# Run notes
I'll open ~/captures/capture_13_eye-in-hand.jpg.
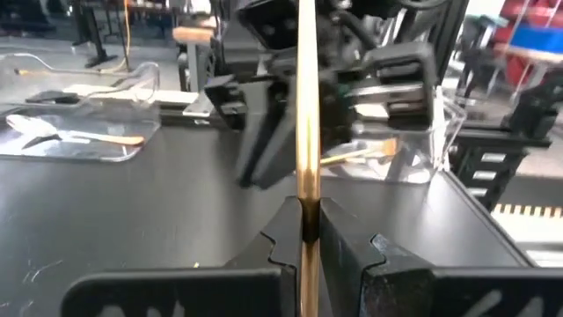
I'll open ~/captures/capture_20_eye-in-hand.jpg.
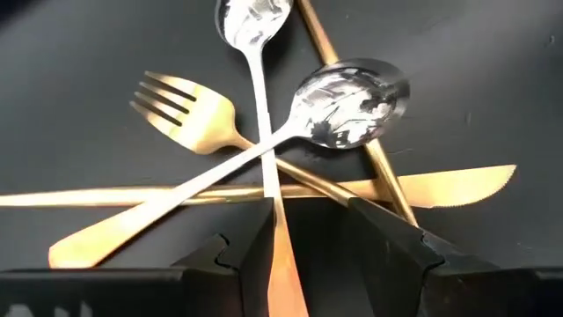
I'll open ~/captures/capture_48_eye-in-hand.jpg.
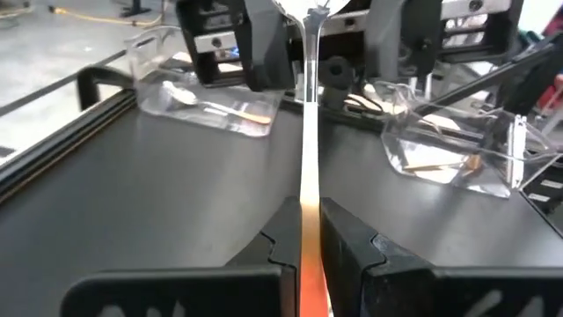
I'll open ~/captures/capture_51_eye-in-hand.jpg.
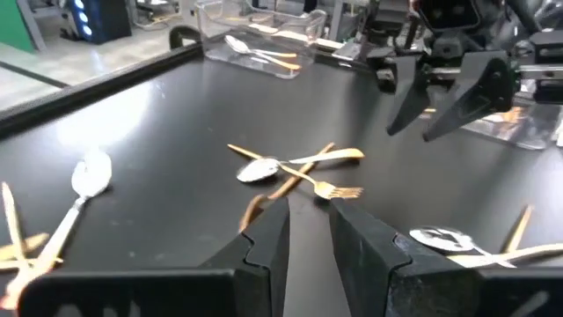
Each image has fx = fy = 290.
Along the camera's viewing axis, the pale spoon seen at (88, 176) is 0.31 meters out.
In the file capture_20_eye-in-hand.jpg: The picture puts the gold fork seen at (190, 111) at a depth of 0.11 meters.
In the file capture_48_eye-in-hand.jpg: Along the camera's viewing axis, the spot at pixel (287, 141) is 0.49 meters out.
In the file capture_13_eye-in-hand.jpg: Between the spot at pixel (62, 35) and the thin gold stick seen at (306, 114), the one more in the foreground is the thin gold stick seen at (306, 114).
